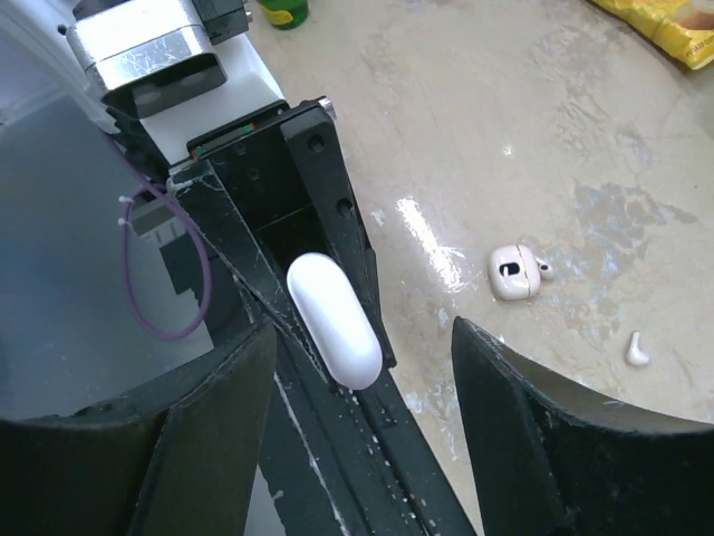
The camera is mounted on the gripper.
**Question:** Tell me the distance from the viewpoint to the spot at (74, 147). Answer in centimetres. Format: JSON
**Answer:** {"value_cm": 58.0}

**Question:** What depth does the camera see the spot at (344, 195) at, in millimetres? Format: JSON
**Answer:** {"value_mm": 202}

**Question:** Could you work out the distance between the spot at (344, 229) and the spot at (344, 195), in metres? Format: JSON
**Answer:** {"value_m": 0.015}

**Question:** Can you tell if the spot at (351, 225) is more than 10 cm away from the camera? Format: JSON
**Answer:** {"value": true}

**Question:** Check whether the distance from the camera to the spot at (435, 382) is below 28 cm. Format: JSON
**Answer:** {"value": false}

